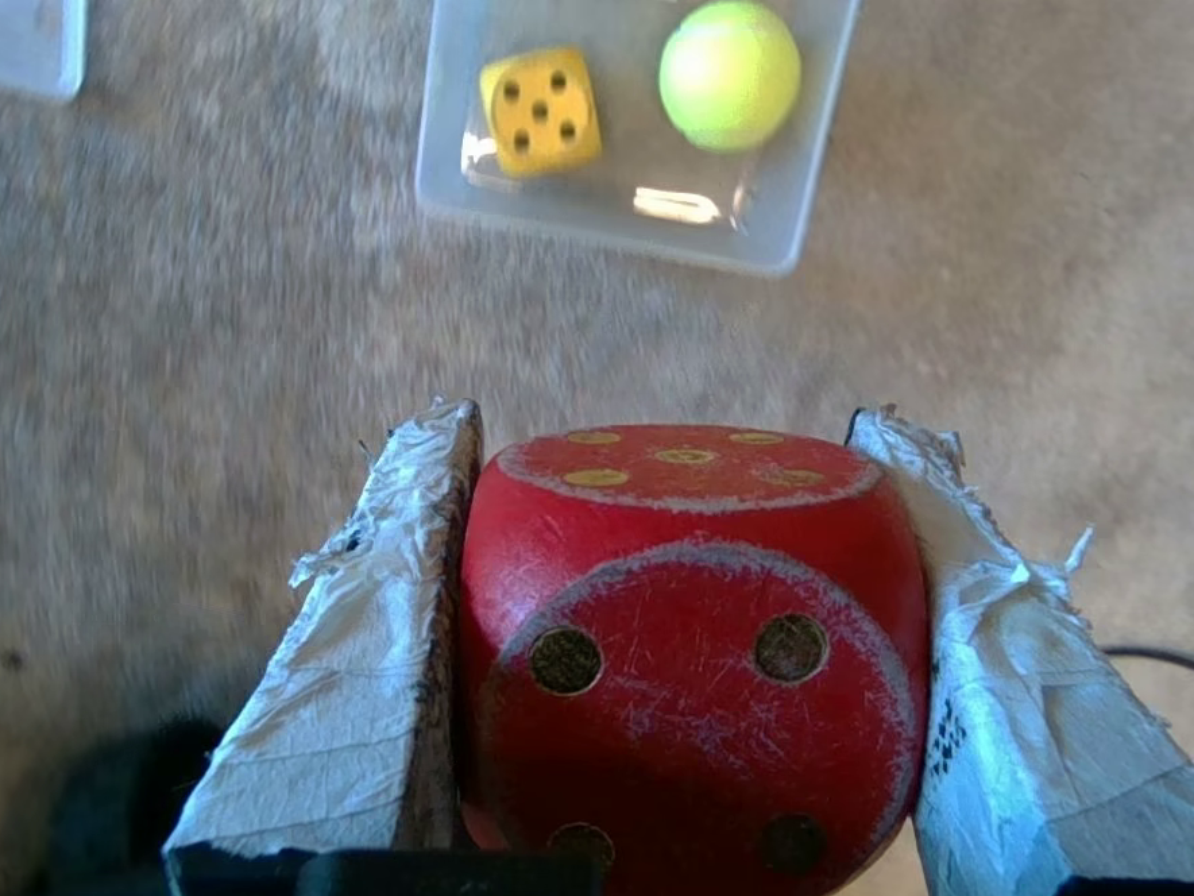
* **grip width for the yellow die at pixel (538, 97):** 5.2 centimetres.
